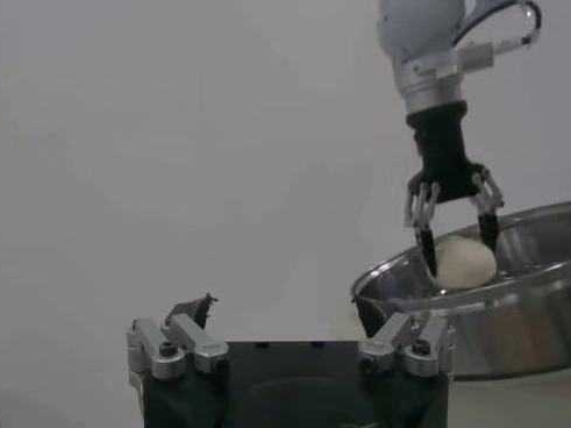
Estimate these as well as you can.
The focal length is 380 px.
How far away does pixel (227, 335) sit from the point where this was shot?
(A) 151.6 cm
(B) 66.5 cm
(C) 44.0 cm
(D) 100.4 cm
B
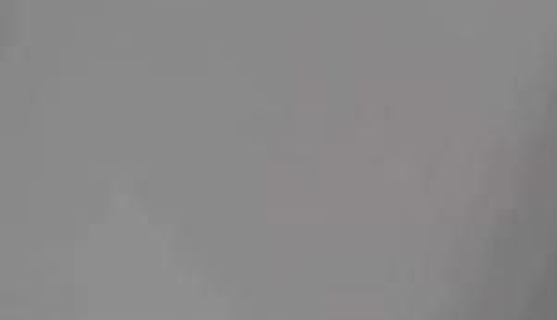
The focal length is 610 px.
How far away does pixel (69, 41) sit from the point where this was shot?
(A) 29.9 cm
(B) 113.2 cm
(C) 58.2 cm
C
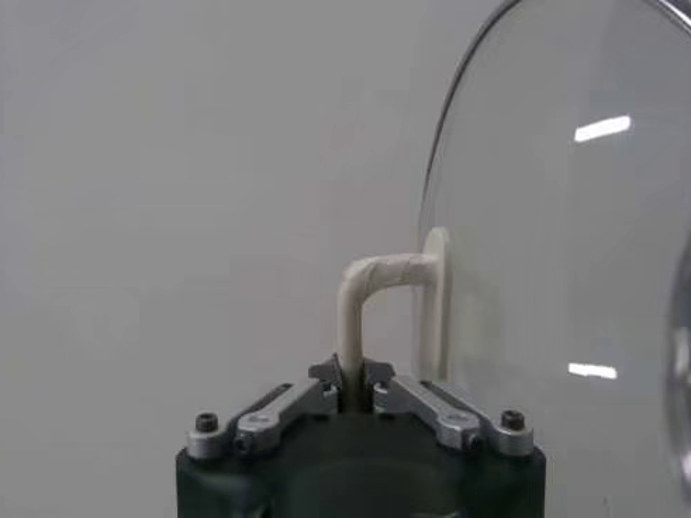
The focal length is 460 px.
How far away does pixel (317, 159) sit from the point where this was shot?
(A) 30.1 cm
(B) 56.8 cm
B
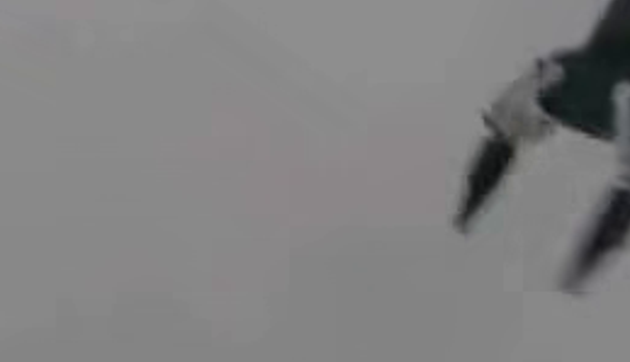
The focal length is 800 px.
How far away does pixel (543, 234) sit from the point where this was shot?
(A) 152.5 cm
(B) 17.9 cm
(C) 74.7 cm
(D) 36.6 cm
C
